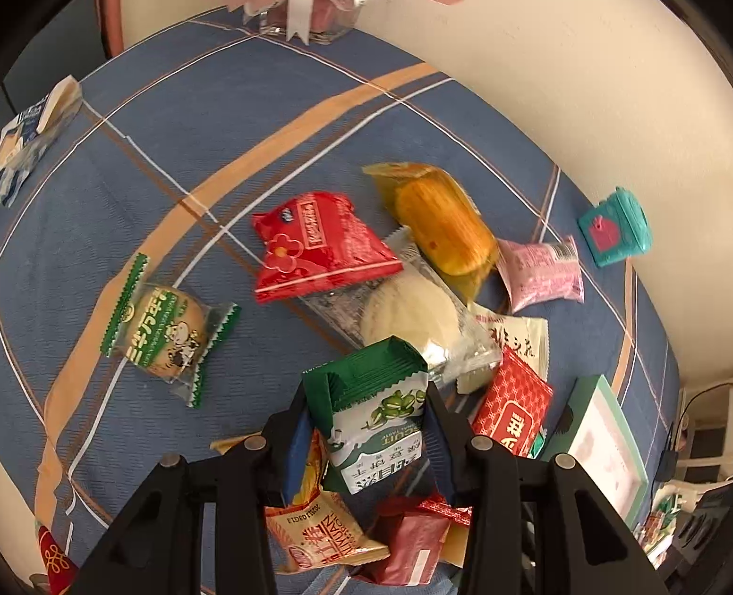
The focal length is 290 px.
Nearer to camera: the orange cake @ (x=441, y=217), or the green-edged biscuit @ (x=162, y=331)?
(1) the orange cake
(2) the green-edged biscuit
2
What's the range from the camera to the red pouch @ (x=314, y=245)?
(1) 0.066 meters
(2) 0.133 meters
2
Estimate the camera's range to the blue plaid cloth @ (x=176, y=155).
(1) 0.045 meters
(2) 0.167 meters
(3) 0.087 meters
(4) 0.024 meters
2
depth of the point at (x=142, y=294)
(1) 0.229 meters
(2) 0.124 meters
2
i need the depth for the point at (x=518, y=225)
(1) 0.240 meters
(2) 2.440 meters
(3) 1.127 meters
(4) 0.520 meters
1
